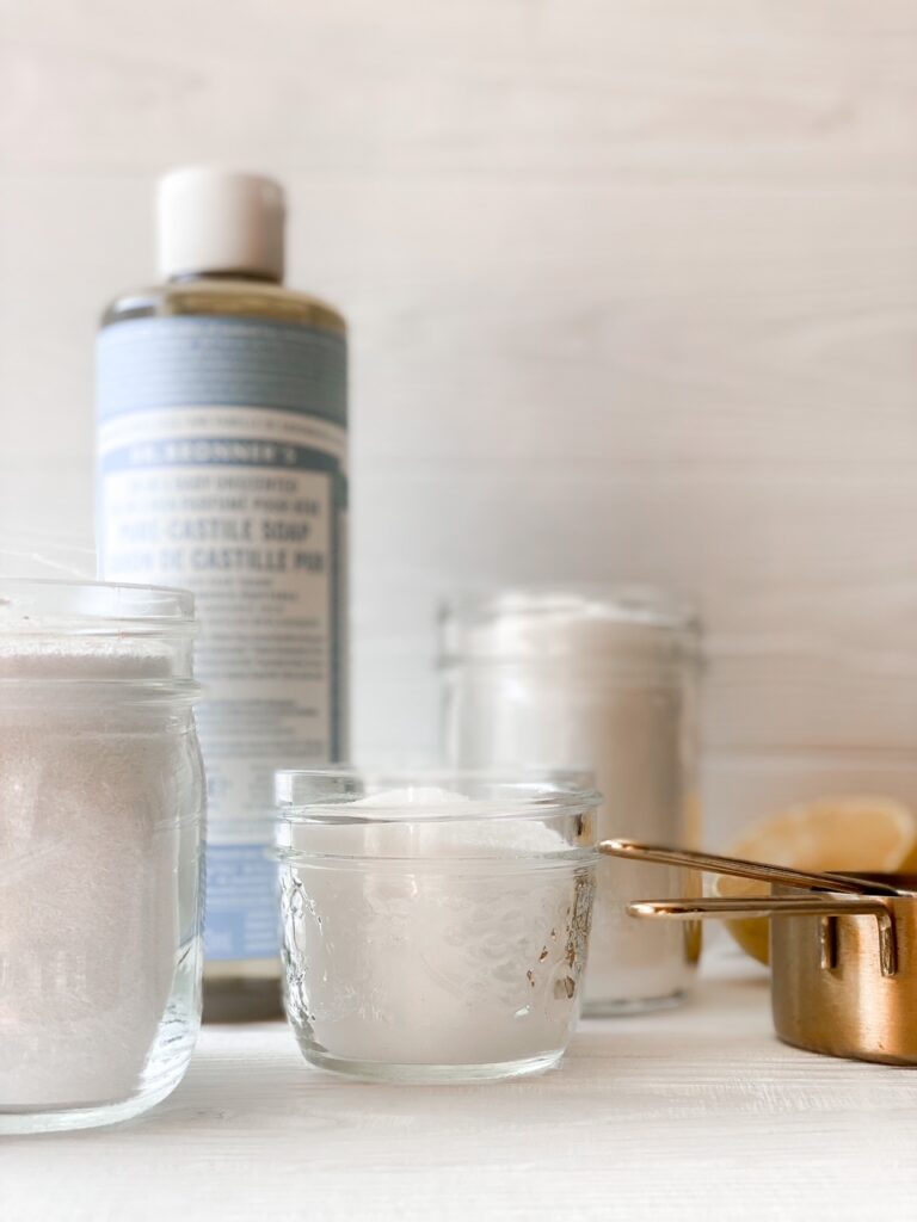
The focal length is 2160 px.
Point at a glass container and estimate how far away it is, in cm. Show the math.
Position in the image: (595, 728)
Edges: (540, 590), (675, 1000)
Size in the image = sqrt((675 - 540)**2 + (1000 - 590)**2) = 432 px
Real size ~ 11.1 cm
Distance = focal length * real size / size in the image = 2160 * 11.1 / 432 = 55.5 cm
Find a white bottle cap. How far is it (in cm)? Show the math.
Position in the image: (219, 222)
Edges: (157, 214), (283, 233)
Size in the image = sqrt((283 - 157)**2 + (233 - 214)**2) = 127 px
Real size ~ 3.2 cm
Distance = focal length * real size / size in the image = 2160 * 3.2 / 127 = 54.4 cm
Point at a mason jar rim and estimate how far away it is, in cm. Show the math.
Position in the image: (457, 812)
Edges: (276, 797), (599, 795)
Size in the image = sqrt((599 - 276)**2 + (797 - 795)**2) = 323 px
Real size ~ 7.2 cm
Distance = focal length * real size / size in the image = 2160 * 7.2 / 323 = 48.1 cm
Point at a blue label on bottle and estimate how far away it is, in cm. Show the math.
Position in the image: (240, 556)
Edges: (210, 316), (274, 952)
Size in the image = sqrt((274 - 210)**2 + (952 - 316)**2) = 639 px
Real size ~ 15.6 cm
Distance = focal length * real size / size in the image = 2160 * 15.6 / 639 = 52.7 cm
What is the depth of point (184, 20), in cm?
65.2
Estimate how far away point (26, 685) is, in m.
0.430
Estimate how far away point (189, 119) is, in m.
0.652
